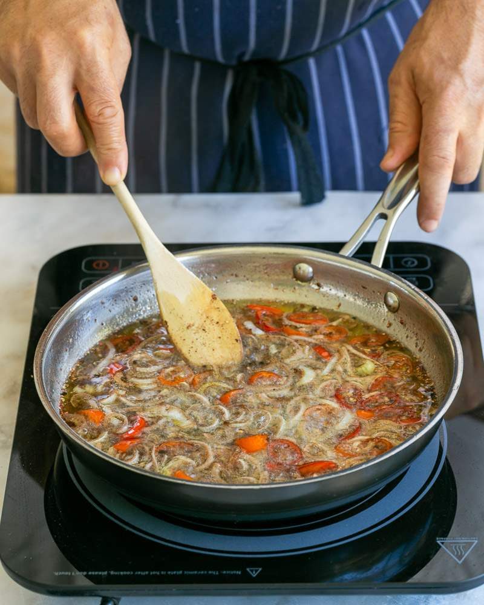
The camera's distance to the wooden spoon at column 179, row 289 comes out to 796 millimeters.
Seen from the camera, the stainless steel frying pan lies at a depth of 866 millimeters.
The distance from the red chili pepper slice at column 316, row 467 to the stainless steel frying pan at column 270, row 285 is 198 millimeters.
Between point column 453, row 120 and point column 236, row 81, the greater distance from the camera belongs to point column 236, row 81.
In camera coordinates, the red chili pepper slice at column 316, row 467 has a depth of 701 millimeters.
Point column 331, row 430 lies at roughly 734 millimeters from the camera.
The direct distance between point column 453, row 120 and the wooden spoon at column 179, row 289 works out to 223 millimeters.
